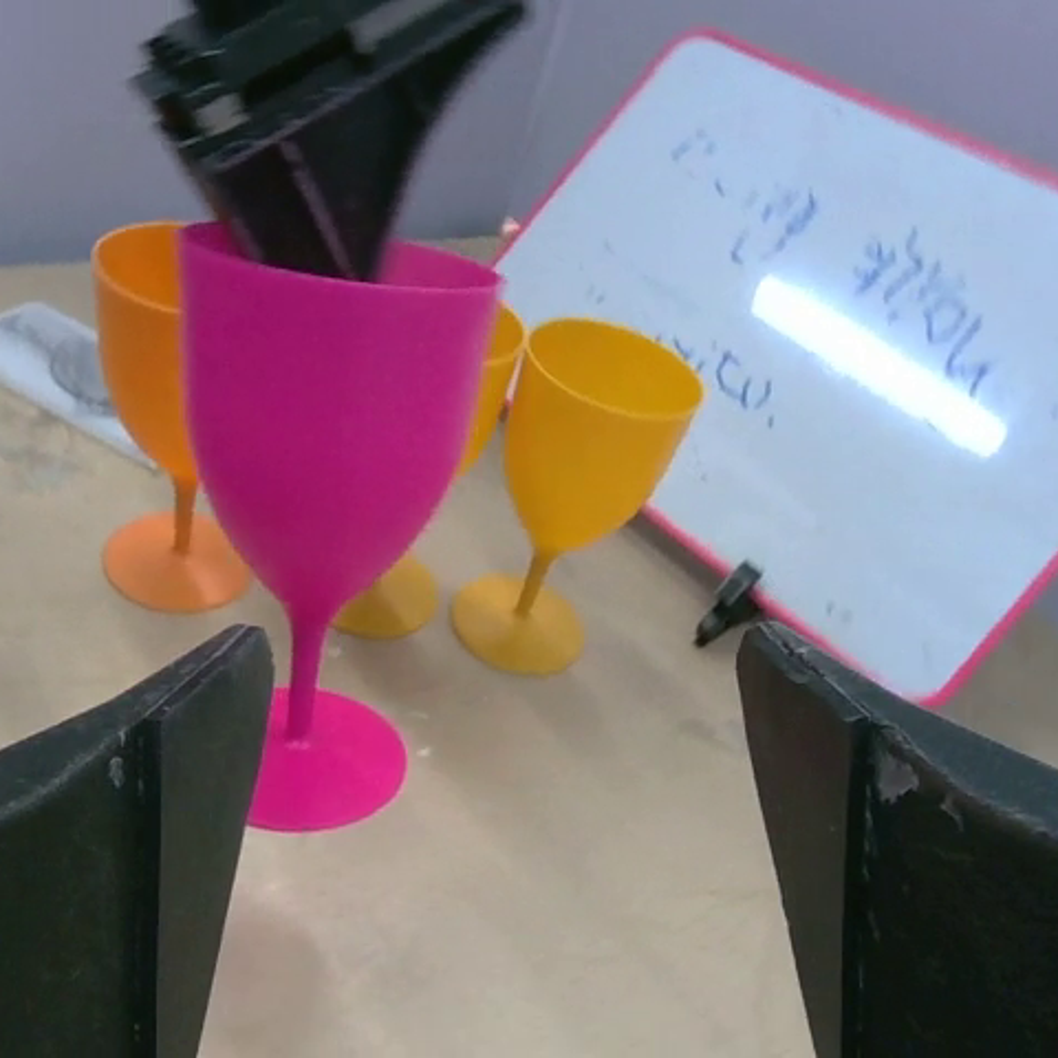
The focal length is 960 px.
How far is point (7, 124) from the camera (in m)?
0.654
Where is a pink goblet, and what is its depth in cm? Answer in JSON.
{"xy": [329, 362], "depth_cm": 22.4}
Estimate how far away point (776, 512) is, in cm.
56.1
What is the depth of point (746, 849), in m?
0.453
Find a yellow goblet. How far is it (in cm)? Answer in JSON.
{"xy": [589, 441], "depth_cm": 40.7}
